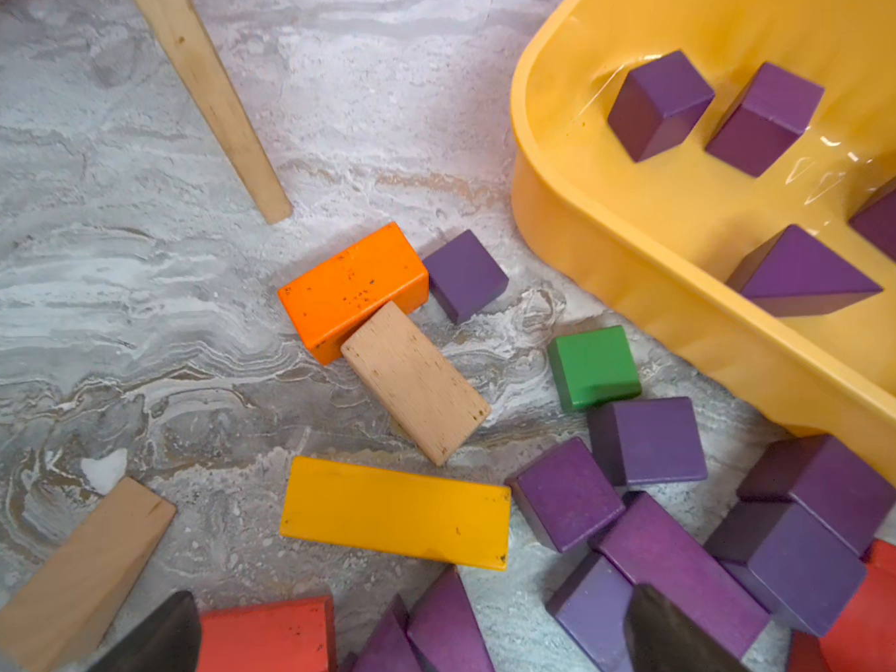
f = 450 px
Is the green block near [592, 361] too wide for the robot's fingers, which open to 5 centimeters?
no

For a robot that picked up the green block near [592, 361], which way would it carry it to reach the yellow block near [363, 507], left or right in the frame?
left

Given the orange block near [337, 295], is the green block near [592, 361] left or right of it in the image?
right

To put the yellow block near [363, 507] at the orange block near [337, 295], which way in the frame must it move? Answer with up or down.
up

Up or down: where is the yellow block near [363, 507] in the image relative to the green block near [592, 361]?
down

